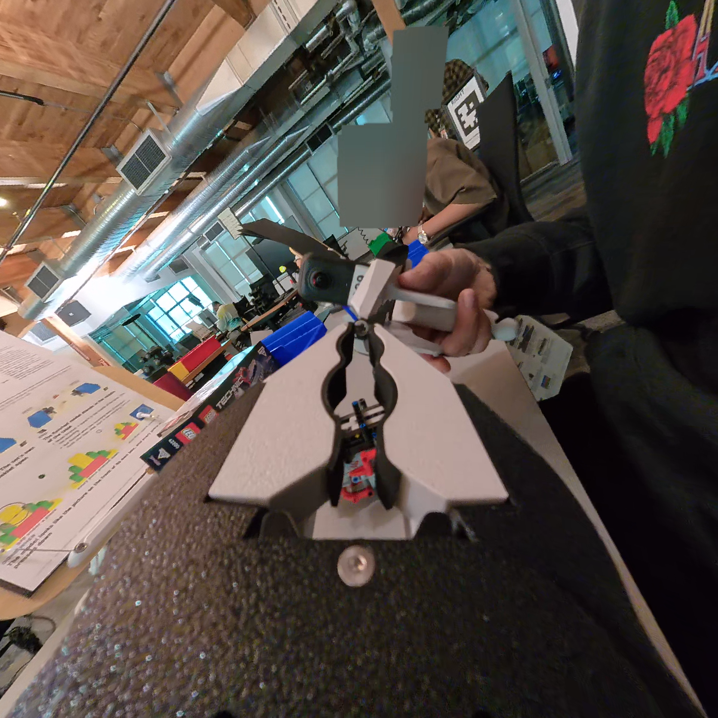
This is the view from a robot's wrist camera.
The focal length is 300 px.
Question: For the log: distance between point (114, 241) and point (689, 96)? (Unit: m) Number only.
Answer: 5.77

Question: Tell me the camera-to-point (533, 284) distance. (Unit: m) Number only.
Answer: 0.30

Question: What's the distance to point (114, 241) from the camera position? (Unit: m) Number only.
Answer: 4.32

